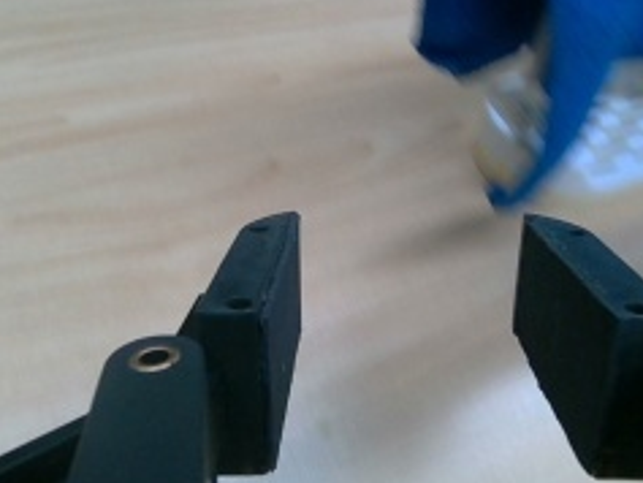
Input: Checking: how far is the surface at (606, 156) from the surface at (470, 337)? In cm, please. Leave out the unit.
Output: 10.8
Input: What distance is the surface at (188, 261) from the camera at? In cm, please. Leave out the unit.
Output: 20.6
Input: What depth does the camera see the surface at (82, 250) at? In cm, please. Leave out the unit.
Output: 20.6
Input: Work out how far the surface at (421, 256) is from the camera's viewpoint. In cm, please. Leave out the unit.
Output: 21.4
